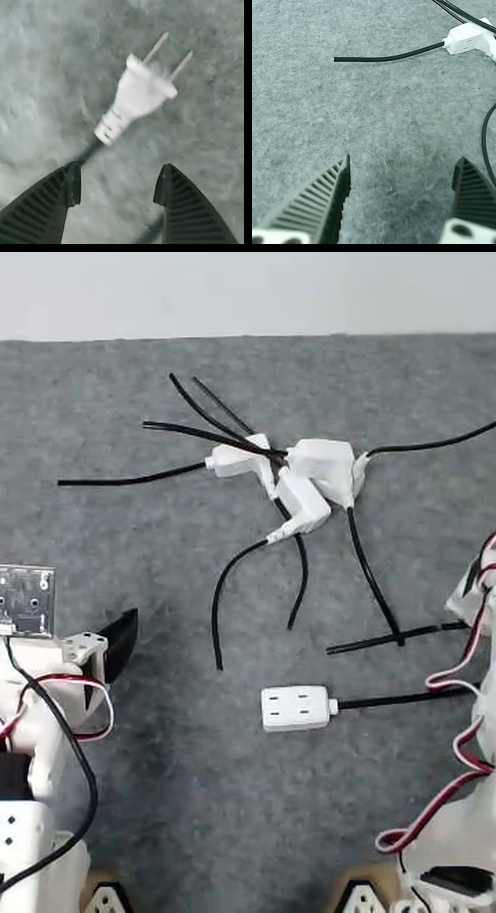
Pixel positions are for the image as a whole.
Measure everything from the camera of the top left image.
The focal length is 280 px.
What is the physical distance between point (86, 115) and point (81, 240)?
67mm

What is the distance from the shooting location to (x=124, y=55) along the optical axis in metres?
0.124

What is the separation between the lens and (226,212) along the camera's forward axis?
0.139 metres

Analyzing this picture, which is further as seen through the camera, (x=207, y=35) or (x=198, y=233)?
(x=207, y=35)

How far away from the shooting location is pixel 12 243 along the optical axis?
8.1 cm

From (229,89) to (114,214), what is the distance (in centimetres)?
8.0

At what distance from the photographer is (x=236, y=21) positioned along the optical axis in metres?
0.119

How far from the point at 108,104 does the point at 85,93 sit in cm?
1.2

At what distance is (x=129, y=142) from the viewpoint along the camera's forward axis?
13.4 cm

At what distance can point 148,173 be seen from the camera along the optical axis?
0.137 meters

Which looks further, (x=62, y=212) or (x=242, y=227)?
(x=242, y=227)

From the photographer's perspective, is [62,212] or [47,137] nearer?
[62,212]

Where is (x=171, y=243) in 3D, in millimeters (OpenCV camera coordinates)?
(14, 36, 85)

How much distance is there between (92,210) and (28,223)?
0.187 ft

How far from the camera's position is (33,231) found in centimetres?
8.7

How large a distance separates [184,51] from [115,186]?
70mm

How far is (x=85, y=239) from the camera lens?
147 mm

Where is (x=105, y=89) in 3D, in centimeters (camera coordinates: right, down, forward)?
(-0.8, -1.5, 12.8)

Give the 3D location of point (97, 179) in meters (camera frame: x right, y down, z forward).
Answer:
(-0.012, 0.028, 0.139)

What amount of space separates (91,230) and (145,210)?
0.099 feet

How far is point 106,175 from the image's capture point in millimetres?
138
